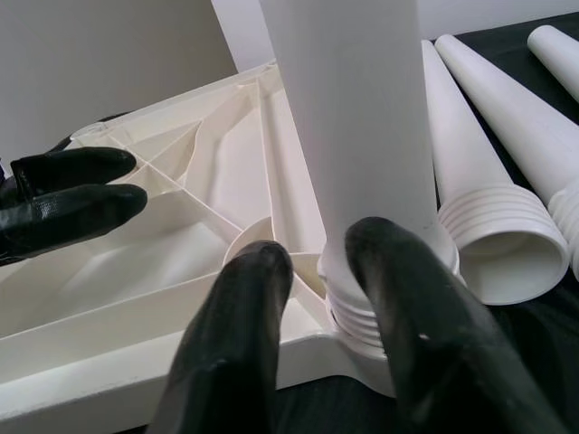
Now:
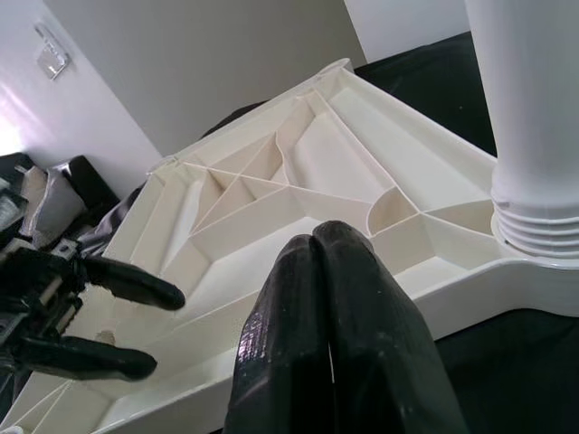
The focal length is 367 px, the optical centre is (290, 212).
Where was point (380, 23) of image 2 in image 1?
[248, 32]
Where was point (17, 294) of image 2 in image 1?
out of view
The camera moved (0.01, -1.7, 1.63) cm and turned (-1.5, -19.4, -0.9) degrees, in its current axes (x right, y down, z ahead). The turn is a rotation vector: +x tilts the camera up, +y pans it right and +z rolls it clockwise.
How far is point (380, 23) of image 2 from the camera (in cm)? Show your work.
Same point in image 1: (248, 32)
Lens distortion: small
With the camera's turn undone = (248, 32) rotated by (1.5, 19.4, 0.9) degrees = (377, 16)
Disparity in y = 16 - 23 = -7 px, too small to triangulate
Estimated depth ≈ 50.3 cm
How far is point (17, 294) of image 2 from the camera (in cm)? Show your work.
Same point in image 1: out of view, so can't triangulate
Estimated depth ≈ 19.1 cm
